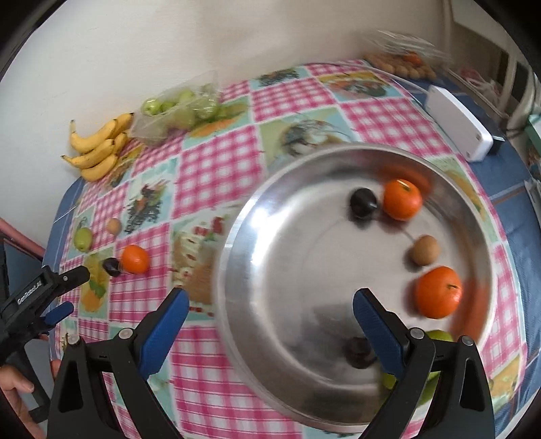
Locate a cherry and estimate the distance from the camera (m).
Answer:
[360, 351], 0.113 m

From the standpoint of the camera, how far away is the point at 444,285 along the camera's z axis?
0.099 m

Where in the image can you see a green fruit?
(436, 337)

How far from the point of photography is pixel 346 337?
0.442ft

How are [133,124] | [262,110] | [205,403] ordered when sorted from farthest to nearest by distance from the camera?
[133,124]
[262,110]
[205,403]

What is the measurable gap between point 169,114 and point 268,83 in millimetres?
190

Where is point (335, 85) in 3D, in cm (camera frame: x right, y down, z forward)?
(10.6, -23.7, 26.2)

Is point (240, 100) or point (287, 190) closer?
point (287, 190)

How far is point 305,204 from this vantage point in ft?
0.611

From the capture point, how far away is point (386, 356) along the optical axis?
2.52 inches

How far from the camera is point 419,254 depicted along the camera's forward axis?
0.419 feet

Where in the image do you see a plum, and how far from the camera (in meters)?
(362, 201), 0.154 meters

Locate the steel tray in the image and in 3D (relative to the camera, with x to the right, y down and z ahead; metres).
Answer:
[270, 236], at (0.001, 0.004, 0.181)

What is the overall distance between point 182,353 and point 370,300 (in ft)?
0.565

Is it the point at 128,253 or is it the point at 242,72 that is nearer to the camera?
the point at 128,253

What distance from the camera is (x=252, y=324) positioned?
14.8 centimetres

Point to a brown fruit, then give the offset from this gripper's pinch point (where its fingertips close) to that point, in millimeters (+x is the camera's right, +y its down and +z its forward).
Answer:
[425,250], offset (117, -23, -5)

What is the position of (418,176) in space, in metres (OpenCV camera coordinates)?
(0.135, -0.050, 0.147)

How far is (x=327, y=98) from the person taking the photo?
24.9 cm

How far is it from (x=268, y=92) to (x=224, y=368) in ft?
1.293

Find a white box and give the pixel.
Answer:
(456, 124)

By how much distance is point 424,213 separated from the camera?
5.88 inches

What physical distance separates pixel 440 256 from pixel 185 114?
0.384m
